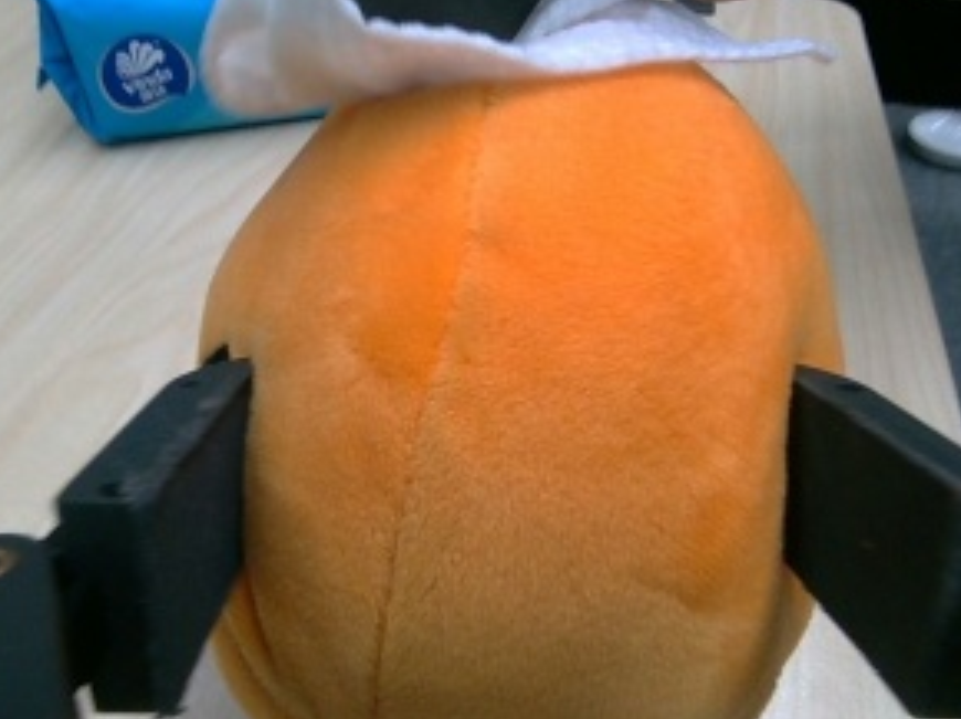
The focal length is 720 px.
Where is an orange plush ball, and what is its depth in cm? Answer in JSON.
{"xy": [515, 435], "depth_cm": 7.3}
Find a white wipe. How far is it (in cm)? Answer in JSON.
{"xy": [435, 31], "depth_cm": 9.5}
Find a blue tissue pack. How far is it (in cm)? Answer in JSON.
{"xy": [130, 48], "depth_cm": 27.4}
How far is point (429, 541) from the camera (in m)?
0.072
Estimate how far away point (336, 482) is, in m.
0.077
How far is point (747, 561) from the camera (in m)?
0.076
